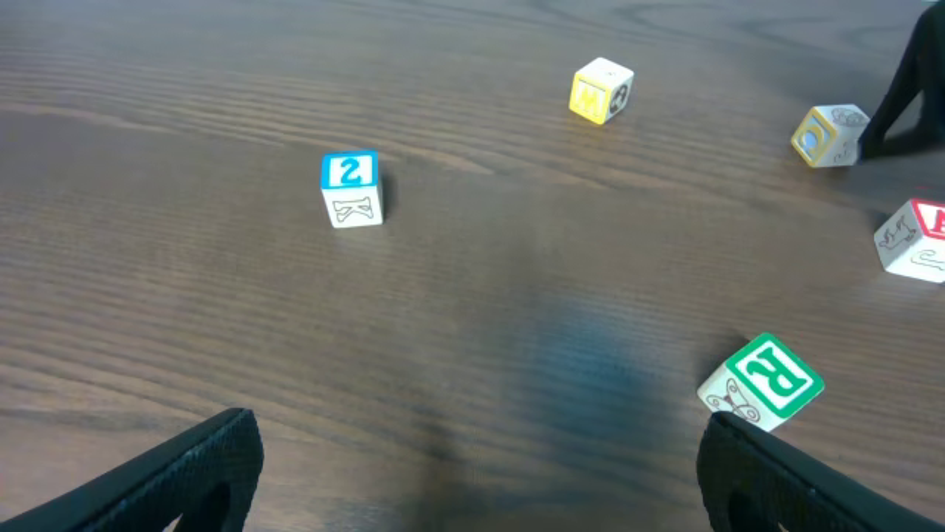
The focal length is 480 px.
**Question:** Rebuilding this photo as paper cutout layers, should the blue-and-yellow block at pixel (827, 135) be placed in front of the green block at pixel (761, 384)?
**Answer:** no

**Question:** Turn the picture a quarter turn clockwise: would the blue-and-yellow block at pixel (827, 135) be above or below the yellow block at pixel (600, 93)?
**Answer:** below

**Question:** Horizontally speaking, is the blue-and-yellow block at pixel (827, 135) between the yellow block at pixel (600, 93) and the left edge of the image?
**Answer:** no

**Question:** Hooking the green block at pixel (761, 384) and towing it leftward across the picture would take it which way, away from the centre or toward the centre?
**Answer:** toward the centre

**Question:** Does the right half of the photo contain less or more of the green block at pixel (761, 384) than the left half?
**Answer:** more

